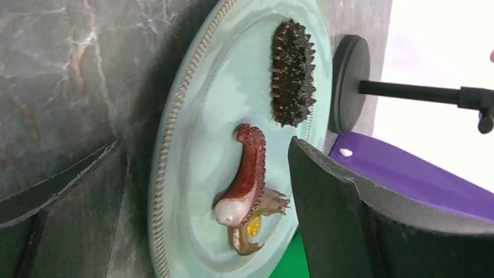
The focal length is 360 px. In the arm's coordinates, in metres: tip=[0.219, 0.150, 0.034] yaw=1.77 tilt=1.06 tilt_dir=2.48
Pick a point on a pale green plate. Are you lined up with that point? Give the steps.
Pale green plate: at (221, 90)
Spot straight below the gripper: (177, 141)
Offset right in the picture ≈ 0.047 m
Offset up in the picture ≈ 0.013 m
Picture right, in the arm's axes = (cos(yaw), sin(yaw)) = (cos(1.77), sin(1.77)) = (-0.198, 0.980)
Picture up, in the arm's axes = (-sin(yaw), cos(yaw)) = (-0.980, -0.198)
Move = offset right * picture right + offset up * picture up = 0.047 * (-0.198, 0.980) + 0.013 * (-0.980, -0.198) = (-0.022, 0.043) m
Target = tip + move = (0.219, 0.150) + (-0.022, 0.043) = (0.197, 0.193) m
Length of the move = sqrt((-0.022)^2 + 0.043^2) = 0.048 m
Lined up (within 0.02 m)? 0.048 >= 0.02, so no
